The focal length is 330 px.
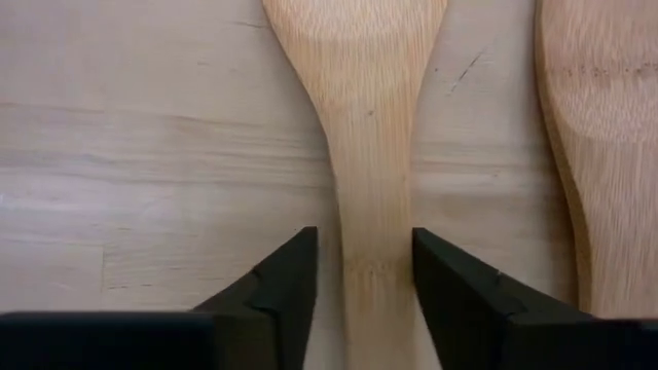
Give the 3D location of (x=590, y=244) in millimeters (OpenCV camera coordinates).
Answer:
(73, 16, 93)

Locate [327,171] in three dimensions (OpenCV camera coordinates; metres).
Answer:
(-0.001, -0.005, 0.104)

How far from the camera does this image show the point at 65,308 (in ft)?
0.377

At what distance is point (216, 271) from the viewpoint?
11.0cm

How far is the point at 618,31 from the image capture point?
0.092 meters

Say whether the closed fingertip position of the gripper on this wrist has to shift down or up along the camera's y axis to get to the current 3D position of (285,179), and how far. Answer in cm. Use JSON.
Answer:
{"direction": "up", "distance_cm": 2.2}

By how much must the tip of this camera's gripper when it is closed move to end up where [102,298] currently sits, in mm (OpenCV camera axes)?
(-89, 19, 4)

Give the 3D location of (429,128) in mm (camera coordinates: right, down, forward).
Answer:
(29, -17, 97)

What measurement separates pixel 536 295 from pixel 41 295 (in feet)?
0.494

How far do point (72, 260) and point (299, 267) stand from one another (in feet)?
0.292

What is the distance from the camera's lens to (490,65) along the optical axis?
0.095 meters

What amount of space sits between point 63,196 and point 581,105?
0.162 metres

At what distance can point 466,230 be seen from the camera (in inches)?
4.05

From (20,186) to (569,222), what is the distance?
0.179m

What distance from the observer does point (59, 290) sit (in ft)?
0.375

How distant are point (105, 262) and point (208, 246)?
37 millimetres

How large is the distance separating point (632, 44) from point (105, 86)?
0.515 ft

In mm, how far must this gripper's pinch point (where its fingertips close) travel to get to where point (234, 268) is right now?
43

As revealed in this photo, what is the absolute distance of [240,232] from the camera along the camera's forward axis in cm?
10.8

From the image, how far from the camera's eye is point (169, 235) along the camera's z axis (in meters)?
0.110

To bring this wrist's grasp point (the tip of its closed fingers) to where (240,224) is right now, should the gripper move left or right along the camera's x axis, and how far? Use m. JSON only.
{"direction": "left", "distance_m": 0.040}

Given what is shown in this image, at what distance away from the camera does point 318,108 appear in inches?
3.62
